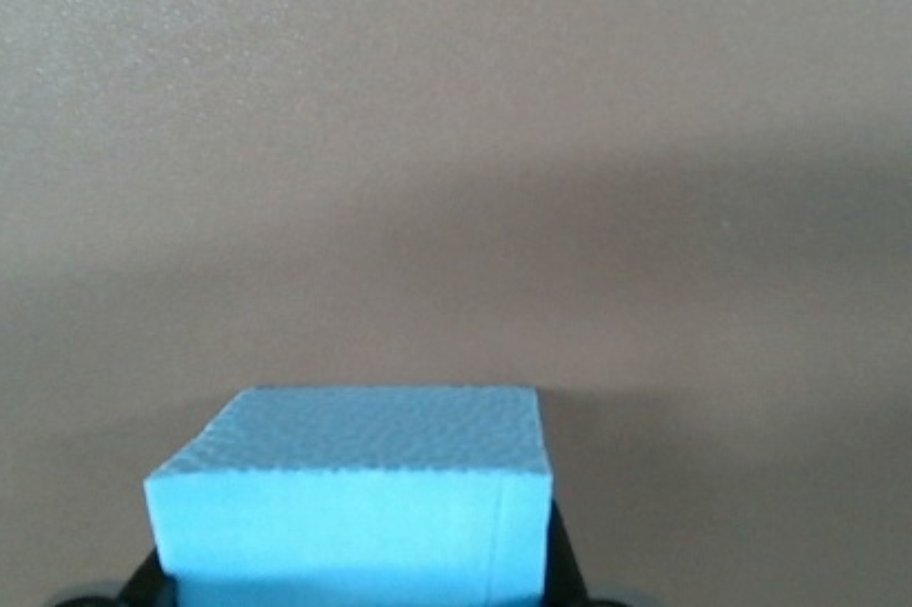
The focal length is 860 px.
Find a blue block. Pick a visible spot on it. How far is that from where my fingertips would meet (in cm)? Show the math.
Where the fingertips would meet: pixel (378, 541), depth ≈ 16.4 cm
Blue block: pixel (353, 535), depth ≈ 12.3 cm
Forward = object depth - fingertip depth = 12.3 - 16.4 = -4.1 cm
Right of the fingertips ≈ -0.1 cm
Down from the fingertips ≈ -1.6 cm
Distance = √(forward² + right² + down²) = √((-4.1)² + (-0.1)² + (-1.6)²) = 4.4 cm
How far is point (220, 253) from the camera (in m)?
0.17
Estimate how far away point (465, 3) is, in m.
0.16
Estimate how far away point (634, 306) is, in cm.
16.7
